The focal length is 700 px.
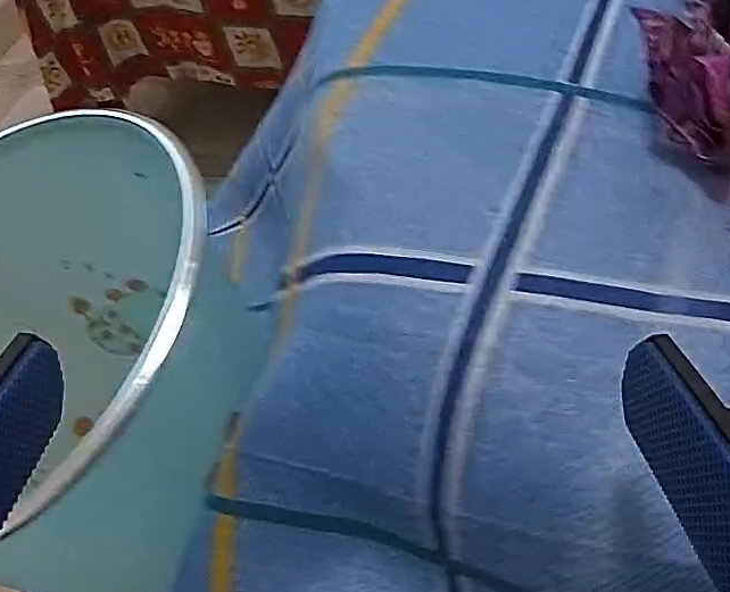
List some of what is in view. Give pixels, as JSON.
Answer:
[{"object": "teal bin", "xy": [0, 322]}]

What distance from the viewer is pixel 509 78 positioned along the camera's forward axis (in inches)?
8.60

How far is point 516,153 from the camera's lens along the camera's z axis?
19.8 cm

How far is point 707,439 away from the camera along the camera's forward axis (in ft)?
0.283

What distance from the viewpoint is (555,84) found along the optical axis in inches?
8.36

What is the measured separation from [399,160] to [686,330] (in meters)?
0.099

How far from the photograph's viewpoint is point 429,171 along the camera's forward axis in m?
0.203

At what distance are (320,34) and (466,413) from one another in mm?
183

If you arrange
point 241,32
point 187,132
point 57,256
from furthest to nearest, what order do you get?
1. point 187,132
2. point 241,32
3. point 57,256

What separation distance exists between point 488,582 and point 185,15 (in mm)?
943

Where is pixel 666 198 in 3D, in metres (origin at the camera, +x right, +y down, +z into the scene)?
(0.082, -0.024, 0.177)

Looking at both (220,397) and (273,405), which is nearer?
(273,405)

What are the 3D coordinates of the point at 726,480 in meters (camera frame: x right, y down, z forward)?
(0.046, 0.026, 0.080)

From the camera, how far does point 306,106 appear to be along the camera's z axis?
255mm

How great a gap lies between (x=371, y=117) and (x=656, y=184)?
3.71 inches

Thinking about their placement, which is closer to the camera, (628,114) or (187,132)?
(628,114)

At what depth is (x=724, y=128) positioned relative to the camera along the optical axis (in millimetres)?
164

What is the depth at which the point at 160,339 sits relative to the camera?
0.207 meters
